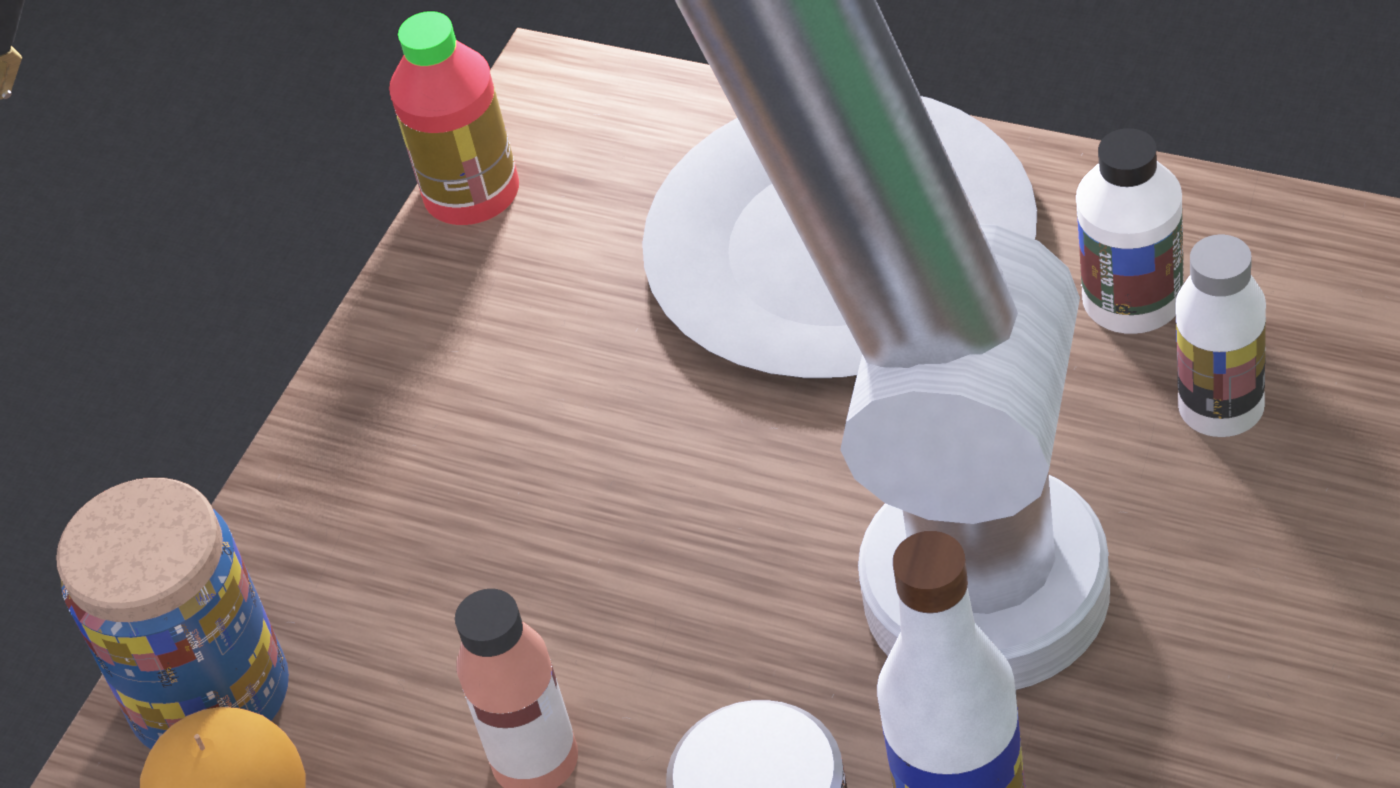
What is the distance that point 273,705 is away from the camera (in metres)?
1.449

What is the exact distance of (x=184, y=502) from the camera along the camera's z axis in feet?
4.543

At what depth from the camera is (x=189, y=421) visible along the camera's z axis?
9.396ft

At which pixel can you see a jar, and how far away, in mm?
(168, 607), 1356 mm

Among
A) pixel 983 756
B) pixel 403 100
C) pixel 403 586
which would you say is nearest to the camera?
pixel 983 756

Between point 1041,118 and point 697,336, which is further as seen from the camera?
point 1041,118

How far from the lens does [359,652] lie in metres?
1.479

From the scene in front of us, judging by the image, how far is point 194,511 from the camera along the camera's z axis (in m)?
1.380

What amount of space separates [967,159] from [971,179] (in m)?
0.015

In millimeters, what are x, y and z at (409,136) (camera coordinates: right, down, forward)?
(-165, -147, 1627)

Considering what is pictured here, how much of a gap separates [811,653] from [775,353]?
192mm

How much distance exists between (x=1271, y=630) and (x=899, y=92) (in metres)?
0.390

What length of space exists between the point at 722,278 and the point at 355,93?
5.285 ft

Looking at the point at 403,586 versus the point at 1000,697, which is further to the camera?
the point at 403,586

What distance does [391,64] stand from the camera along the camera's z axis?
316.7 centimetres

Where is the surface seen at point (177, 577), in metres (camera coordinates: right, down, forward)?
(-0.248, 0.087, 1.355)

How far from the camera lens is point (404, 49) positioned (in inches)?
62.67

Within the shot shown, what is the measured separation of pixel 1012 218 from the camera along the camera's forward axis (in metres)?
1.593
